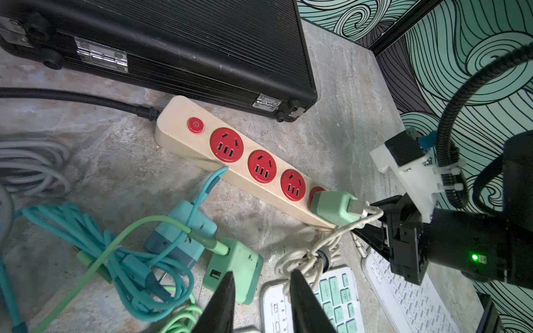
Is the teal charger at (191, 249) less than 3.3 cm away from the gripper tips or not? No.
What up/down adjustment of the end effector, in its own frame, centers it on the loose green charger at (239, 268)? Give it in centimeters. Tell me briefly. Move the gripper 5.3 cm down.
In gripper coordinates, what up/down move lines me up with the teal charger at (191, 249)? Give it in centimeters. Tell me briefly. Shift 3.5 cm down.
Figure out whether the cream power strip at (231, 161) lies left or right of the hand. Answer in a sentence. Measured against the claw, the cream power strip at (231, 161) lies left.
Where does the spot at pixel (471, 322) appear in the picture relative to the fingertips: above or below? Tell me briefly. In the picture, the spot at pixel (471, 322) is below the fingertips.
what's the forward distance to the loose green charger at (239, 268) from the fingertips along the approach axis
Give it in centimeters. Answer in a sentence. The loose green charger at (239, 268) lies ahead of the gripper tips, along the gripper axis, by 4.4 cm.
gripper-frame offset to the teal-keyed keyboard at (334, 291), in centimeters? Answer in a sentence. The gripper should go 9.1 cm to the right, 14.9 cm down and 8.5 cm forward.
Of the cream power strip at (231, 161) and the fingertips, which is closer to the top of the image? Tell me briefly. The cream power strip at (231, 161) is nearer the top of the image than the fingertips.
